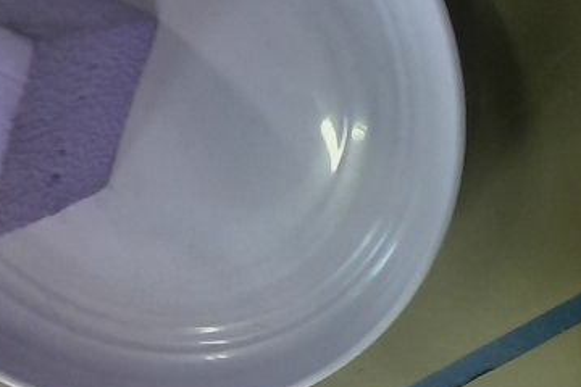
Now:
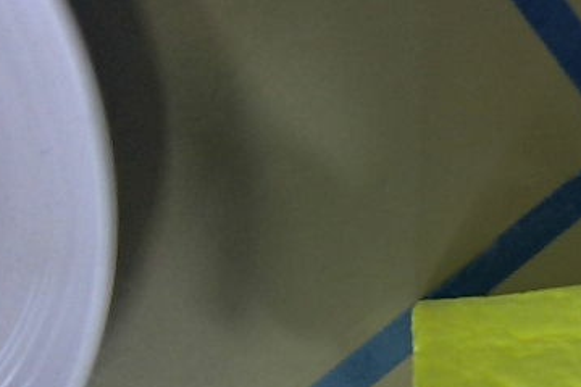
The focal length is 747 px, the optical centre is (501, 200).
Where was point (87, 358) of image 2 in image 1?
[420, 277]
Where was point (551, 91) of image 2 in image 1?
out of view
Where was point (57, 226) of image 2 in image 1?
[405, 188]
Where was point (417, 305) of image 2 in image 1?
out of view
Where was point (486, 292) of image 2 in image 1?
out of view
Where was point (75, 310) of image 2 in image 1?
[410, 244]
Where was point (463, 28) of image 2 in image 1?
out of view
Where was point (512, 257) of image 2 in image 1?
out of view
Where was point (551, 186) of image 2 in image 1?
out of view
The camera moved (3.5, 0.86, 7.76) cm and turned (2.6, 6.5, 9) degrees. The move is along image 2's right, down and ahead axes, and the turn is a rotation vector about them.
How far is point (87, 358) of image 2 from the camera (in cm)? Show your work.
Same point in image 1: (420, 277)
Lens distortion: small
Without the rotation = (420, 277) rotated by (-2.6, -6.5, -9) degrees = (349, 332)
Disparity in x = 349 - 87 = 262 px
Pixels from centre = 349 - 501 = -152 px
Depth = (focal length × move right - pixels from centre × move ahead) / disparity = (747 × 3.5 - (-152) × 7.76) / 262 = (2614.5 - (-1179.52)) / 262 = 3794.02 / 262 = 14.5 cm
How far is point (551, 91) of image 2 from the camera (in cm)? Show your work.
Same point in image 1: out of view, so can't triangulate
Estimated depth ≈ 17.3 cm
